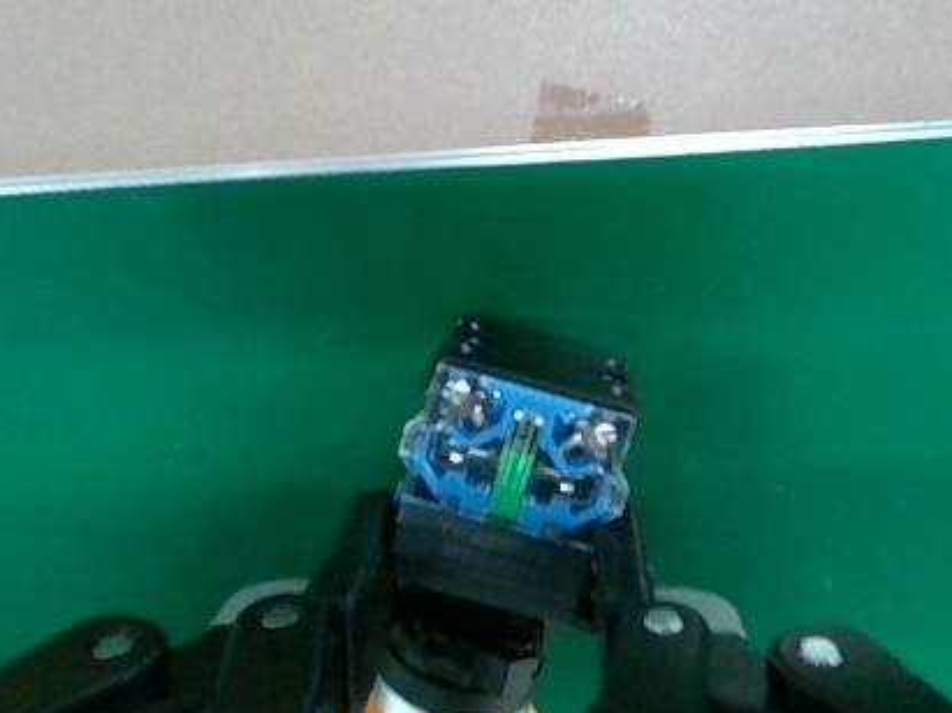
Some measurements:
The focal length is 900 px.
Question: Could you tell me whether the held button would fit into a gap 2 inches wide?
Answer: yes

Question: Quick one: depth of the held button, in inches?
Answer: around 5.6 inches

